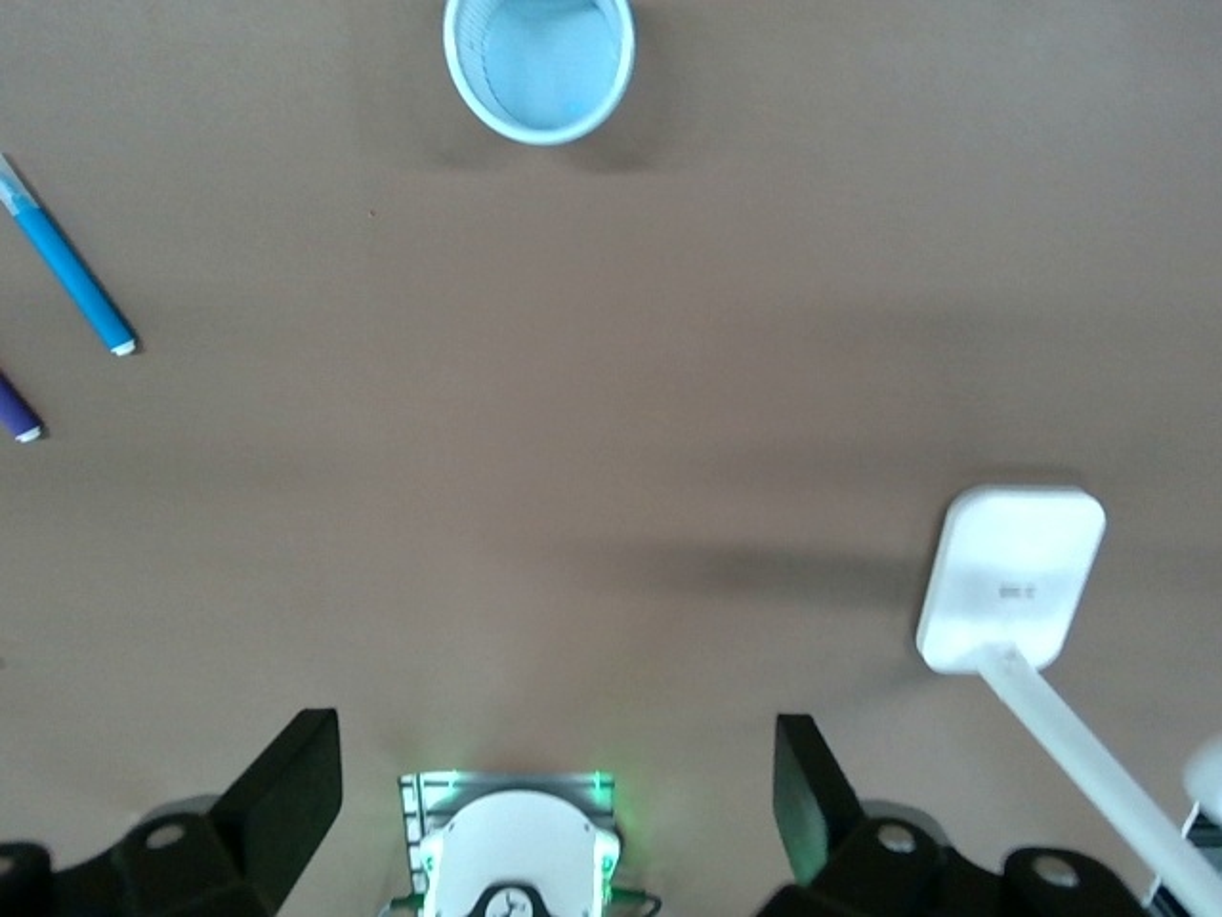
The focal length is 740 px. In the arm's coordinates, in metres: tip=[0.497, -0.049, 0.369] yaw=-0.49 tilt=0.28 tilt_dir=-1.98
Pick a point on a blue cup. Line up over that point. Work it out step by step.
Blue cup: at (539, 63)
Where the gripper would land: (580, 339)
Offset right in the image ≈ -0.019 m
Offset up in the image ≈ 0.168 m
Image right, in the arm's axes = (cos(yaw), sin(yaw)) = (cos(-0.49), sin(-0.49)) = (0.882, -0.471)
Image up, in the arm's axes = (-sin(yaw), cos(yaw)) = (0.471, 0.882)
Move = offset right × image right + offset up × image up = -0.019 × (0.882, -0.471) + 0.168 × (0.471, 0.882) = (0.062, 0.157) m
Target = tip + move = (0.497, -0.049) + (0.062, 0.157) = (0.559, 0.108) m
Distance to move = √(0.062² + 0.157²) = 0.169 m
Already lined up (within 0.02 m)? 0.169 ≥ 0.02, so no
